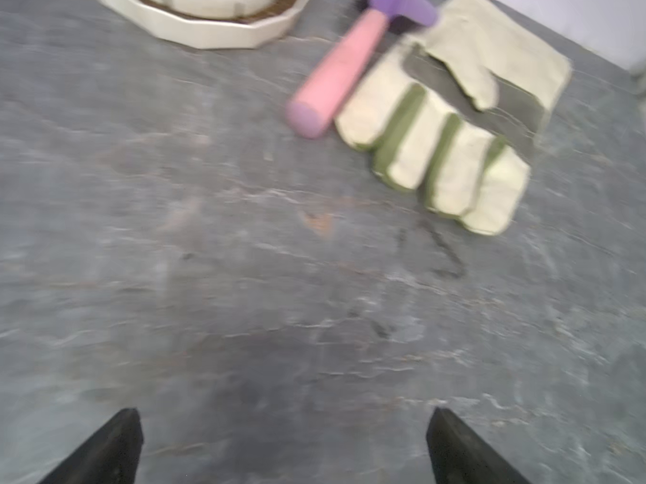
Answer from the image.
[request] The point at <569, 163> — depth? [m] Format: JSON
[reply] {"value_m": 0.299}
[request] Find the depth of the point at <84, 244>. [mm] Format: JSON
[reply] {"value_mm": 138}
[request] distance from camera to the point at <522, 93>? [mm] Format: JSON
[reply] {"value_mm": 292}
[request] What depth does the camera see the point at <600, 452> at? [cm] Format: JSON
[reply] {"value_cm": 20.6}
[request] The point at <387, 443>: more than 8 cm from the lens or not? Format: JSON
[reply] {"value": true}
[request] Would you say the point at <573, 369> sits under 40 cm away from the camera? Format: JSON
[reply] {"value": true}
